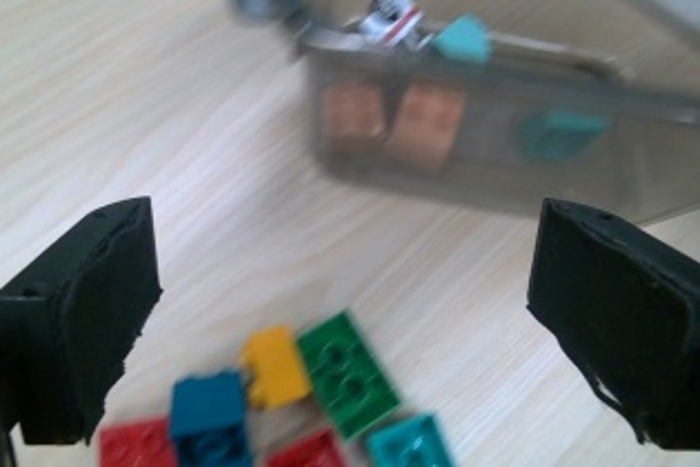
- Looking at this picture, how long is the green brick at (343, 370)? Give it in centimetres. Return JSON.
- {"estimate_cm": 4.8}
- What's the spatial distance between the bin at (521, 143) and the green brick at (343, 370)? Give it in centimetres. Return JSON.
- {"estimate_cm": 12.4}
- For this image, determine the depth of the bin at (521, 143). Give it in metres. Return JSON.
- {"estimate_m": 0.192}
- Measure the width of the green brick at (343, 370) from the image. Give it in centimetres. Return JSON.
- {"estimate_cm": 3.1}
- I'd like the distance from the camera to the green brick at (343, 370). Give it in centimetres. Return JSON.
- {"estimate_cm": 21.9}
